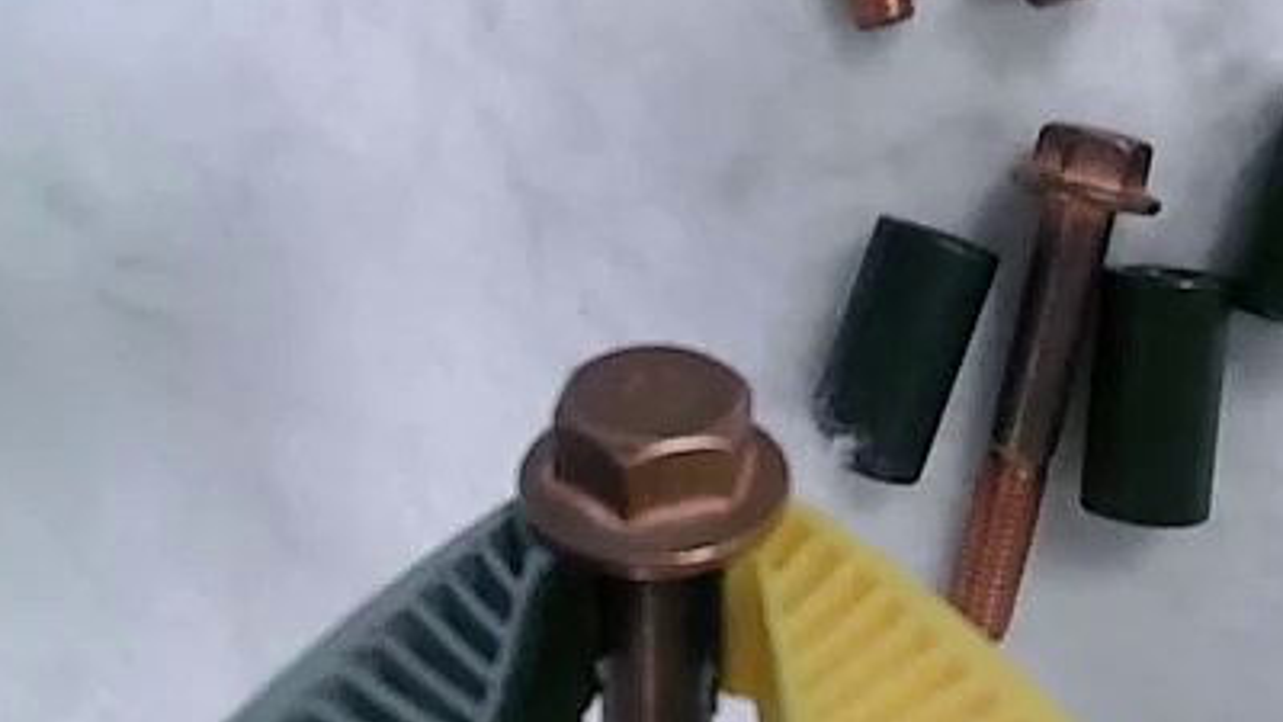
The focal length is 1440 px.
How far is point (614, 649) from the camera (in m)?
0.121
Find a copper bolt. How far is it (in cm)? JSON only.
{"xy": [1085, 174], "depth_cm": 19.6}
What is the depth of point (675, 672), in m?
0.122
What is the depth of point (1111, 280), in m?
0.201
